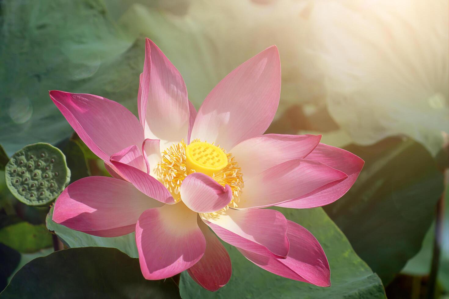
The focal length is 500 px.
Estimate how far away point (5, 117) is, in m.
0.48
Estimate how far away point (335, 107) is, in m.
0.55
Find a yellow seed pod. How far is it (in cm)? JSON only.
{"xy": [205, 157], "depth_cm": 37.4}
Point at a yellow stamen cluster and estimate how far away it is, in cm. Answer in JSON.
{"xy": [181, 170], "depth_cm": 37.4}
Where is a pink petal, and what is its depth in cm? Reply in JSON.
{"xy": [163, 98], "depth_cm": 38.4}
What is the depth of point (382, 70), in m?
0.57
